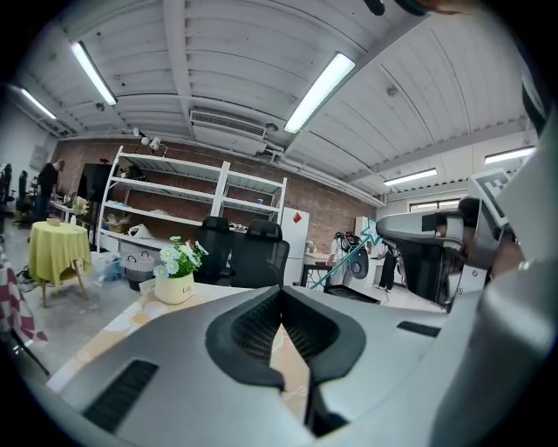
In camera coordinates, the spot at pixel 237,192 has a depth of 2.42 meters.
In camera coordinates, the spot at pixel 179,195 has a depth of 1.95 meters.
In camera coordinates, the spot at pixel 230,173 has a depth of 1.86 meters.
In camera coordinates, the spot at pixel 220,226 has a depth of 1.41 meters.
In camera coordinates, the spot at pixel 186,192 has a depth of 1.66 meters.
